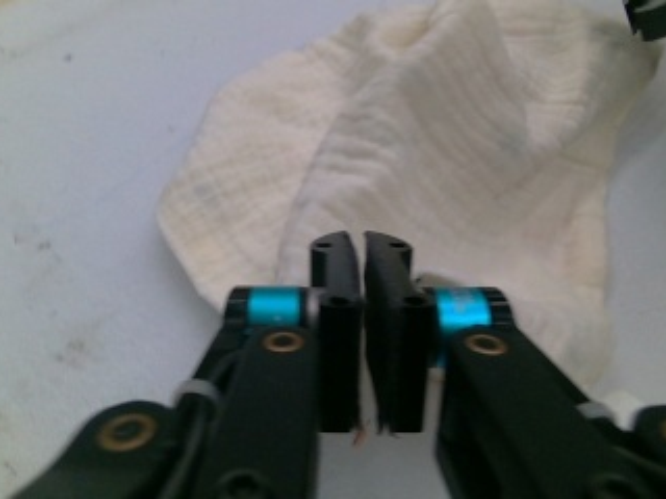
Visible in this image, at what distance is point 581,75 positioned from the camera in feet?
0.703

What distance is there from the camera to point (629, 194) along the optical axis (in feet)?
0.685

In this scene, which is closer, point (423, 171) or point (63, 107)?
point (423, 171)

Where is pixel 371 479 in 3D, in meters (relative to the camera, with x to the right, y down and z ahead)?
(0.012, 0.072, 0.142)

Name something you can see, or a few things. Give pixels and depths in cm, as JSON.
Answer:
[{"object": "cloth", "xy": [454, 154], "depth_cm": 19.1}]

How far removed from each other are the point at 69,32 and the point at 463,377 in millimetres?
329

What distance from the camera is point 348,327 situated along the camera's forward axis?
8.1 cm

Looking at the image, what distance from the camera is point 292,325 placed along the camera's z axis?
83 mm

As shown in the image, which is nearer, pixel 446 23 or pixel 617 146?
pixel 446 23

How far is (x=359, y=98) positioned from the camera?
0.608ft

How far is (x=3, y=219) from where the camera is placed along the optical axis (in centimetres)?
19.9

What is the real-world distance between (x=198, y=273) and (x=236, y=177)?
0.152ft

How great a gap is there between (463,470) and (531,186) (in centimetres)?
15.9

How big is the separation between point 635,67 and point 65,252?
281mm

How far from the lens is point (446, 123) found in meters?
0.189

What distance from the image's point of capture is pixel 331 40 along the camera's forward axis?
0.824 ft

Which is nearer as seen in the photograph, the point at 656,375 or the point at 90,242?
the point at 656,375

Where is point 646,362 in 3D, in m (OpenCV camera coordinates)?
(0.111, 0.040, 0.165)
